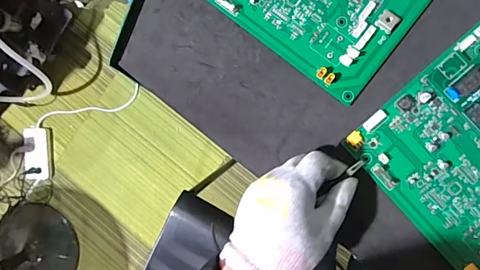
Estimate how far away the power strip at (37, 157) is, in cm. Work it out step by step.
Opposite edges: (37, 127), (38, 181)
Actual size ≈ 20.3 cm
Size in the image = √((38 − 37)² + (181 − 127)²) = 54 px
Focal length ≈ 370 px
Distance = focal length × actual size / size in the image = 370 × 20.3 / 54 = 139.1 cm
